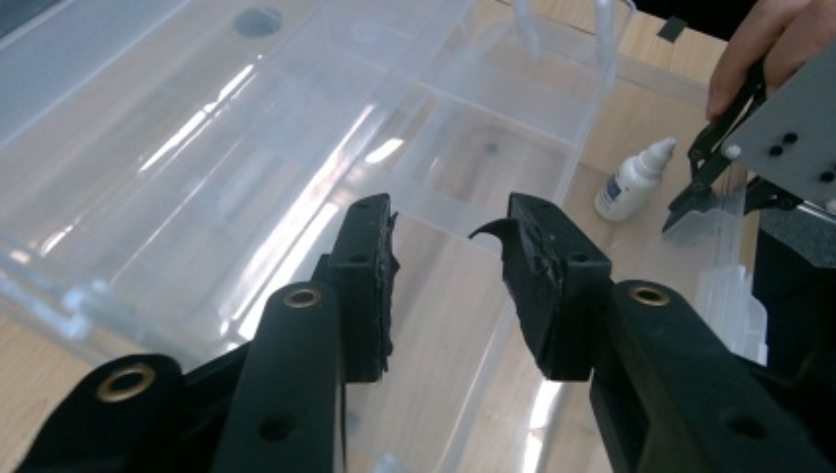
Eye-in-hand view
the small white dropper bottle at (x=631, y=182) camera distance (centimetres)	31.1
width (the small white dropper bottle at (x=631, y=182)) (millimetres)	28
